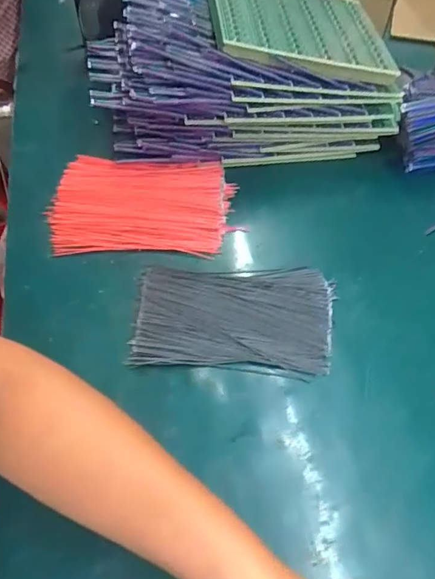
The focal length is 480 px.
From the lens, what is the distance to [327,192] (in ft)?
1.932

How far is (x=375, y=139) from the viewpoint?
0.568m

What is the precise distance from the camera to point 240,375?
42.7 cm

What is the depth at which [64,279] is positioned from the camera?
47.8 cm

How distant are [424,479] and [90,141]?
0.504m

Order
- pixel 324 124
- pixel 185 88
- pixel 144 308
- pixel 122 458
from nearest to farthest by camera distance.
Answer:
1. pixel 122 458
2. pixel 144 308
3. pixel 185 88
4. pixel 324 124

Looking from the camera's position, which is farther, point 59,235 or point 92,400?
point 59,235

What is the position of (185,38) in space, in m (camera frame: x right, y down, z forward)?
(-0.033, -0.256, 0.492)

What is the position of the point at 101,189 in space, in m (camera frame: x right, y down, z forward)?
(-0.126, -0.108, 0.520)

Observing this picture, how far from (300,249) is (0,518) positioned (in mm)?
390

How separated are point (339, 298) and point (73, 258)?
0.273 m

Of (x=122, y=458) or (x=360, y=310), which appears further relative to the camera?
(x=360, y=310)

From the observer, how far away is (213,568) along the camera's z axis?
260mm

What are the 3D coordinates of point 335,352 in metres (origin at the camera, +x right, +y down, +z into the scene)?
(0.109, 0.058, 0.442)

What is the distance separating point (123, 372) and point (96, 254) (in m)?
0.135

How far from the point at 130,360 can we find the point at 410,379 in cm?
25.5

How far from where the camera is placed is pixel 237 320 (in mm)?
443

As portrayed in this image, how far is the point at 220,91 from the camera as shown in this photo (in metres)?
0.491

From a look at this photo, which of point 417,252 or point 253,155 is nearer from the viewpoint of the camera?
point 417,252

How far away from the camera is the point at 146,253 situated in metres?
0.499

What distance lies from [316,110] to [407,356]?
0.912ft

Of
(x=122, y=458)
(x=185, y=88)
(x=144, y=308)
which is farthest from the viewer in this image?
(x=185, y=88)

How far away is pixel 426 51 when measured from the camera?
700mm
